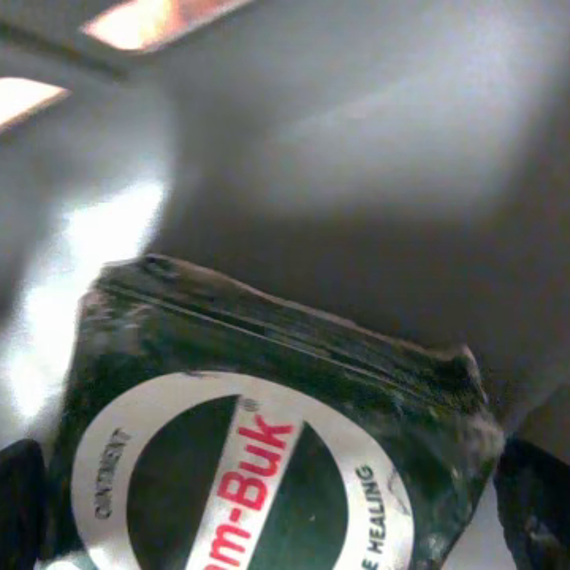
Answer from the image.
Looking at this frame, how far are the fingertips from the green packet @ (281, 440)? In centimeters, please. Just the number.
1.7

